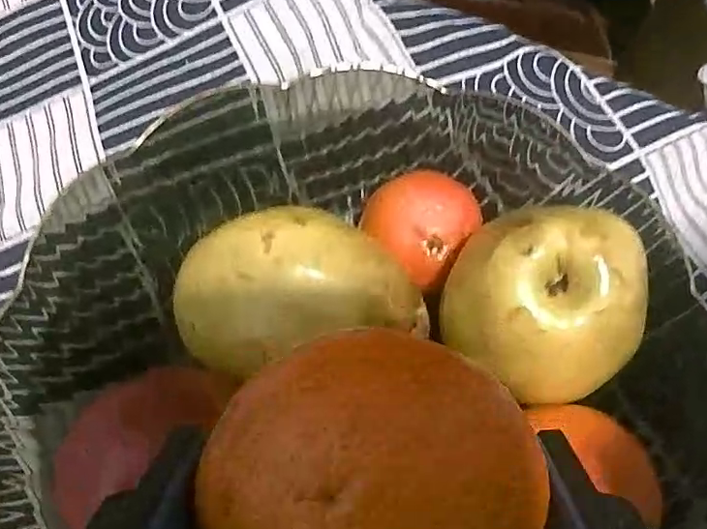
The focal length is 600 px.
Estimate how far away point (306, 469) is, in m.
0.086
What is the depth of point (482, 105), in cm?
22.3
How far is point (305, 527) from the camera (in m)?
0.083
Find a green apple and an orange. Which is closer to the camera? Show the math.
Green apple: at (543, 299), depth ~ 15.5 cm
Orange: at (371, 483), depth ~ 8.5 cm
Comparison: 8.5 < 15.5
Closer: orange
